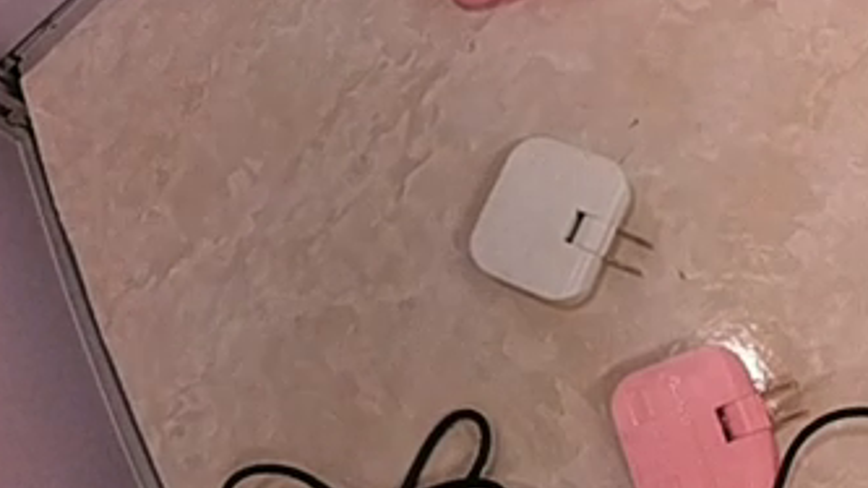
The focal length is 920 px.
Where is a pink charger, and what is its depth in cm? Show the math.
Location: (692, 416)
Opposite edges: (626, 462), (766, 412)
Size in the image = √((766 - 626)² + (462 - 412)²) = 149 px
Actual size ≈ 5.8 cm
Depth = focal length · actual size / size in the image = 920 · 5.8 / 149 = 35.8 cm
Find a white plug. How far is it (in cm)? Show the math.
Location: (546, 230)
Opposite edges: (522, 291), (578, 150)
Size in the image = √((578 - 522)² + (291 - 150)²) = 152 px
Actual size ≈ 6.5 cm
Depth = focal length · actual size / size in the image = 920 · 6.5 / 152 = 39.3 cm
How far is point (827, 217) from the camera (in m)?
0.367
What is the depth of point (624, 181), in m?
0.386
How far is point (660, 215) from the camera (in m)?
0.391
